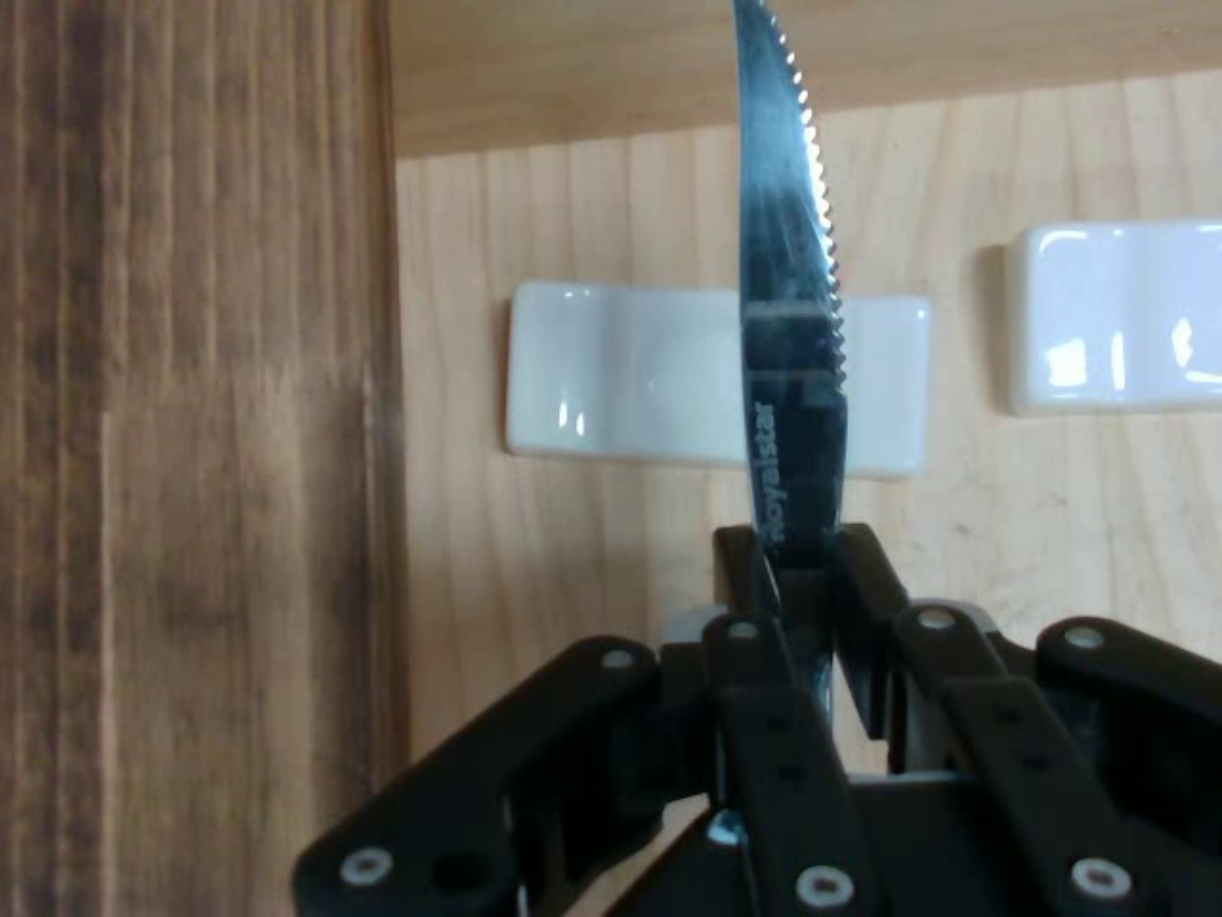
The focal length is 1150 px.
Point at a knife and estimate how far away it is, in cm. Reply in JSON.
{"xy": [789, 363], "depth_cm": 17.9}
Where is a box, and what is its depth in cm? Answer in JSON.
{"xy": [182, 461], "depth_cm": 20.2}
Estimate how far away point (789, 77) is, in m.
0.170
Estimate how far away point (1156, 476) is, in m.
0.279
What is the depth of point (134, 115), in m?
0.211
